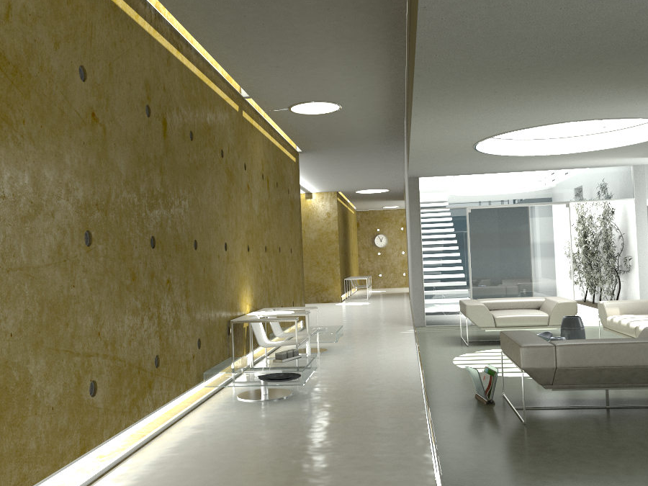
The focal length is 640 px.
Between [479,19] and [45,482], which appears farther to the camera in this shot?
[479,19]

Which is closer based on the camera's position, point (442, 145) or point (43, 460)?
point (43, 460)

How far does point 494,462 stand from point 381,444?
79cm

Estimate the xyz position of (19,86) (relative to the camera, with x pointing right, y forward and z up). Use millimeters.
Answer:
(-1529, 3223, 789)

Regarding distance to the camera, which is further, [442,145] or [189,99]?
[442,145]

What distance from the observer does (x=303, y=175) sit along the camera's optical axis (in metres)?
15.1

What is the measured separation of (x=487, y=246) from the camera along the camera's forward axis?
11.4m

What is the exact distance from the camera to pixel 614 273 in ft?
38.4

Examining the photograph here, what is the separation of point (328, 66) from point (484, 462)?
14.5 ft

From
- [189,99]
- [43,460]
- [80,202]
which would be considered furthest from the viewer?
[189,99]

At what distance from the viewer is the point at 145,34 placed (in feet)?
16.1

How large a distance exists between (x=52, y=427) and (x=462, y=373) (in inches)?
176

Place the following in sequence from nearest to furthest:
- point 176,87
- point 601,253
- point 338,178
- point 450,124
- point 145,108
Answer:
point 145,108 → point 176,87 → point 450,124 → point 601,253 → point 338,178

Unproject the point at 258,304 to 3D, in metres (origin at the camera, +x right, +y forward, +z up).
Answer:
(-0.85, 8.20, -0.79)

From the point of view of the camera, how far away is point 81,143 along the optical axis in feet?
12.5

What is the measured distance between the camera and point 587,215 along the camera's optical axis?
12793mm

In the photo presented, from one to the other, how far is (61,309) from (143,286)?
113 cm

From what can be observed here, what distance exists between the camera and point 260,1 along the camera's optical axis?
4991 millimetres

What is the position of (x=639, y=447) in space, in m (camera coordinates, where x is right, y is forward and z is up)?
(1.98, 4.00, -1.29)

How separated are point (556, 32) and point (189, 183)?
325 centimetres

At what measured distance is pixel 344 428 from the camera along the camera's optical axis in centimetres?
475

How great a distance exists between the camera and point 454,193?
11493 millimetres

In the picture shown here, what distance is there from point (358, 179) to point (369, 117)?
714cm
